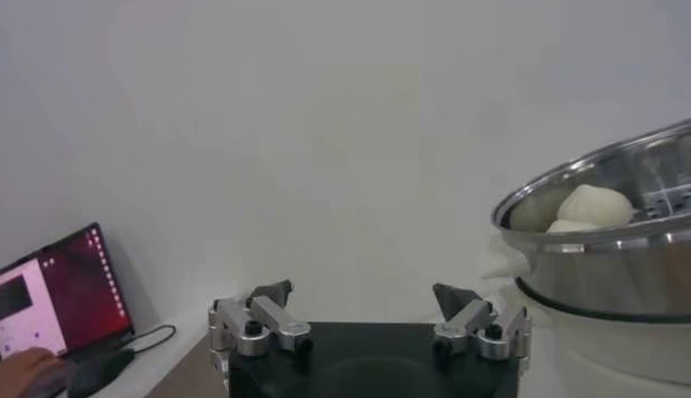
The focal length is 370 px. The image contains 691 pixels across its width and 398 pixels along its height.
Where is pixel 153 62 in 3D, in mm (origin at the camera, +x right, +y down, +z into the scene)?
(-394, -279, 748)

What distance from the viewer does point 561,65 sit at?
0.646m

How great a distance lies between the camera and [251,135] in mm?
732

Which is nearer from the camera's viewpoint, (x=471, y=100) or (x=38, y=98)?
(x=471, y=100)

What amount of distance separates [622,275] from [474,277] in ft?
1.493

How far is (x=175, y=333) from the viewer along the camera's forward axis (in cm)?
62.5

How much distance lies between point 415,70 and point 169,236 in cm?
60.3

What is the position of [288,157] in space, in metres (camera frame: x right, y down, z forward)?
(-0.113, -0.081, 0.725)

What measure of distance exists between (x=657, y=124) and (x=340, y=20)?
59.7 centimetres

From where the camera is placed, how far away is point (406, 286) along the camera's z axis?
715 mm

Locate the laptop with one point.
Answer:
(49, 293)

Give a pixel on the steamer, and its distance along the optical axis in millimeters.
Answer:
[614,231], 251 millimeters

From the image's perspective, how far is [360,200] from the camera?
71.4cm

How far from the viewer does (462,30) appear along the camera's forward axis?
66.4 centimetres

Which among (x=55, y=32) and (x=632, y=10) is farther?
(x=55, y=32)

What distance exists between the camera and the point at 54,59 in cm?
77.9

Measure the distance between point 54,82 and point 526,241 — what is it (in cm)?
95.5

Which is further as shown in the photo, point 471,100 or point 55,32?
point 55,32

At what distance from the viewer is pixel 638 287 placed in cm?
25.2
